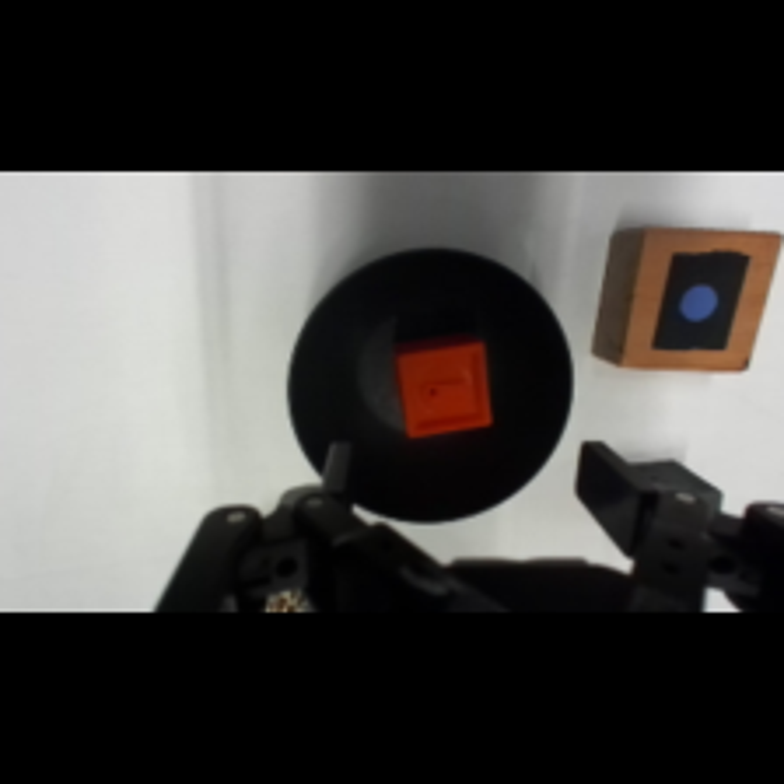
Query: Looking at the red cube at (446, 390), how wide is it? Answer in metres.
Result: 0.057
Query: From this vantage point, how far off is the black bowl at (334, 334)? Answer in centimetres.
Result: 28.0
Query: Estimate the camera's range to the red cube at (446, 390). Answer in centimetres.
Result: 27.3
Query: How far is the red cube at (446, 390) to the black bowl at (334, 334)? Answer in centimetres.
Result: 8.2
